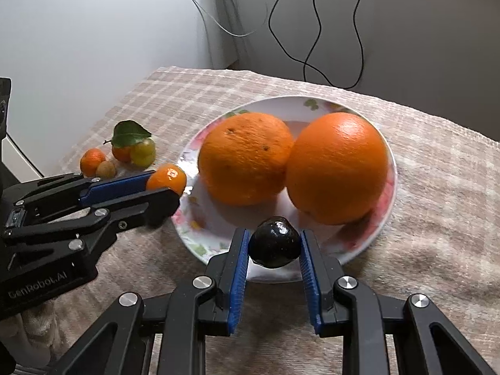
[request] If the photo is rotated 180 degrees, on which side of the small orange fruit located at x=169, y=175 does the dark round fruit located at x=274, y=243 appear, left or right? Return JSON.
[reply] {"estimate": "left"}
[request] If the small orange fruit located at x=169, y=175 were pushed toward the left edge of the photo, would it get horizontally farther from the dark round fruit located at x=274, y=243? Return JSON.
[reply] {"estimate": "yes"}
